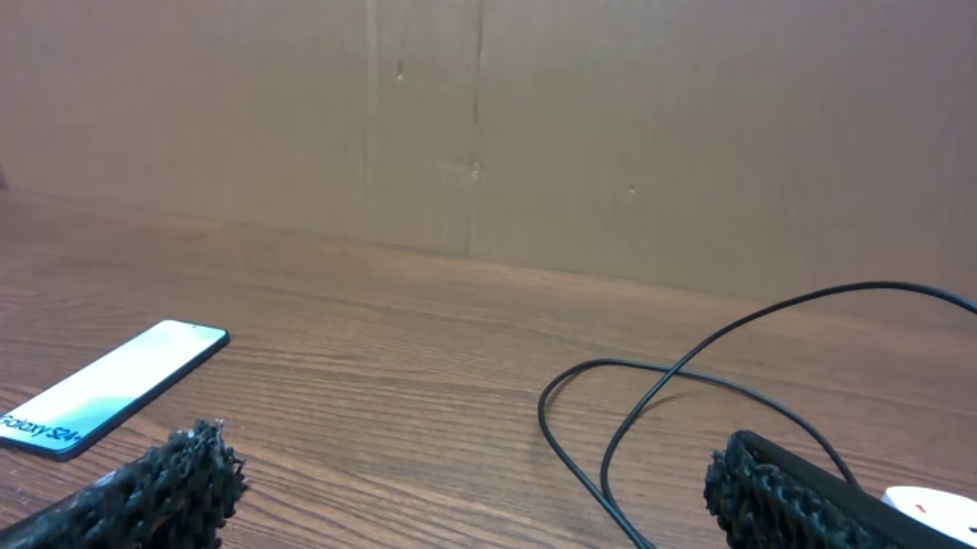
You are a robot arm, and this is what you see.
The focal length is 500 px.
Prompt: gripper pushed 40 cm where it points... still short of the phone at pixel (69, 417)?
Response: No

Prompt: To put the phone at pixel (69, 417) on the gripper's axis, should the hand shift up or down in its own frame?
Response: Down

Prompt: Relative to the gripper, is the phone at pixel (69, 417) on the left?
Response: Yes

